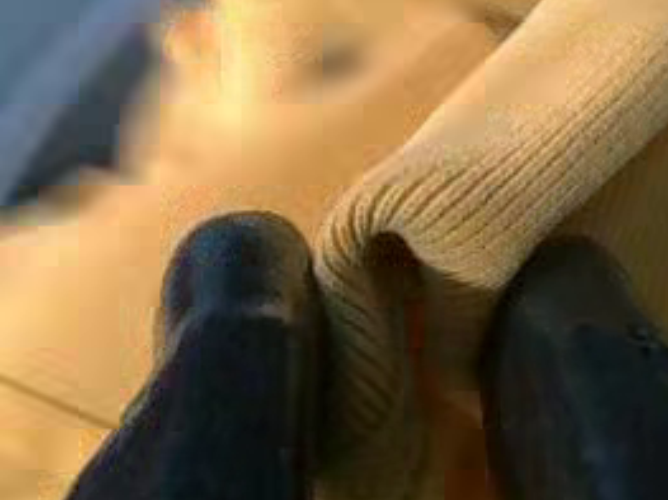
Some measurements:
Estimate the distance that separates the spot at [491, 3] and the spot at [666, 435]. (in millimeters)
They're about 90 millimeters apart.
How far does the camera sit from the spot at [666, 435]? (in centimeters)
It's 6.5 centimeters away.
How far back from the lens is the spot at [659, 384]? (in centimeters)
I'd say 6.9 centimeters.
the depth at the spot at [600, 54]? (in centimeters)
Estimated at 9.4 centimeters.
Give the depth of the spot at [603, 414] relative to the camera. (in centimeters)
Looks like 6.7 centimeters.
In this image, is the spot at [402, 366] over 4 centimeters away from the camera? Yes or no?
Yes
